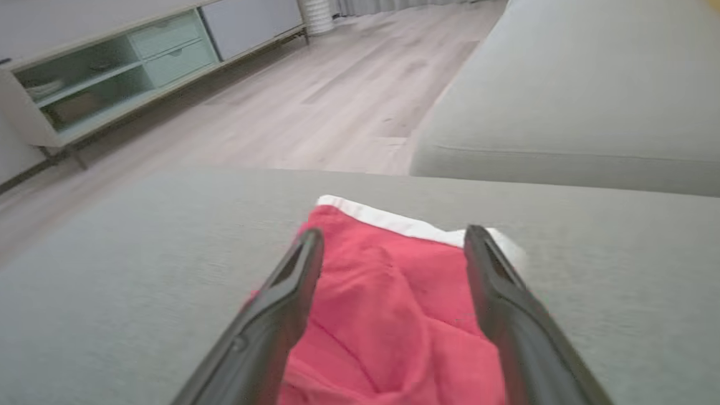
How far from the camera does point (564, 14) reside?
842 millimetres

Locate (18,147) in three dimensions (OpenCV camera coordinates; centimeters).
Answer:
(-168.6, -27.2, 181.6)

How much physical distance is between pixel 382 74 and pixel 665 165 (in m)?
1.732

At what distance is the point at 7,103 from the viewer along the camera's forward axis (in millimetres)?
1624

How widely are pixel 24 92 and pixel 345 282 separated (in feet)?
6.520

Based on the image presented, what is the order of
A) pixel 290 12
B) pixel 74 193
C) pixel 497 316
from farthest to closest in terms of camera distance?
pixel 290 12 > pixel 74 193 > pixel 497 316

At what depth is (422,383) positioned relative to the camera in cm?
16.3

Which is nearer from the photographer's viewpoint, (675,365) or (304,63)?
(675,365)

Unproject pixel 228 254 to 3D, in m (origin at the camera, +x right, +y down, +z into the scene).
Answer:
(-0.126, 0.051, 0.350)

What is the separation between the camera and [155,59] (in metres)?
1.972

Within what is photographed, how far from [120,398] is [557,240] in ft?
1.125

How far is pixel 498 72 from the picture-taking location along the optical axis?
0.643 meters

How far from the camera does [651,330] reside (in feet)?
0.631

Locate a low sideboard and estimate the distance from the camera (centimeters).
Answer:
[144, 59], 192.2 centimeters

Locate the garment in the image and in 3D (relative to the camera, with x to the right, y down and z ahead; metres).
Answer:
[389,325], at (0.016, 0.065, 0.184)

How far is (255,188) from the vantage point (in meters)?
0.460

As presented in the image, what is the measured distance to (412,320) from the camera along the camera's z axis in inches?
7.20

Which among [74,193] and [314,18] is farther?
[314,18]

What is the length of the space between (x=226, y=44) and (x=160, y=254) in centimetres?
229.3
